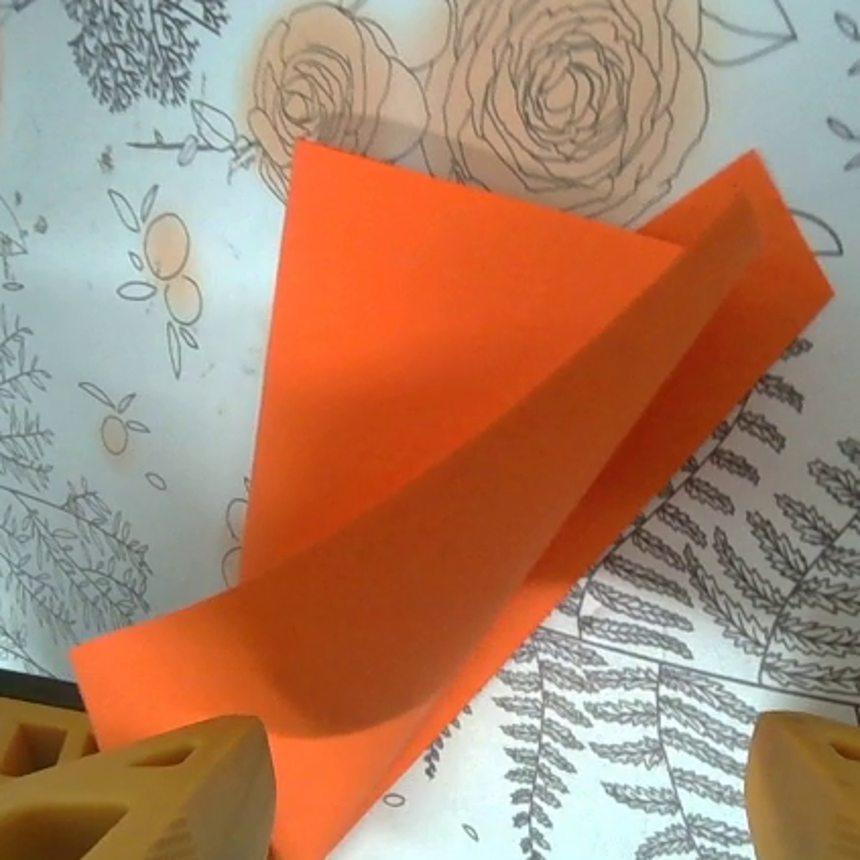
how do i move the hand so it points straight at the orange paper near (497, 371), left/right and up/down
2 mm to the left and 37 mm up

